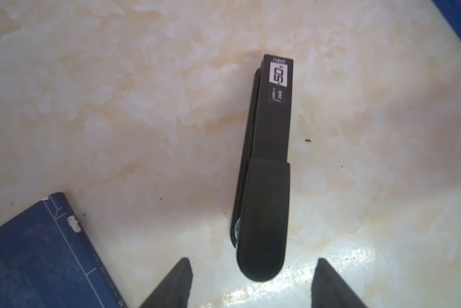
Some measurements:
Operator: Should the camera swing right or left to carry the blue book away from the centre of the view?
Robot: Right
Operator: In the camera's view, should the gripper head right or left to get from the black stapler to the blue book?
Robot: Left
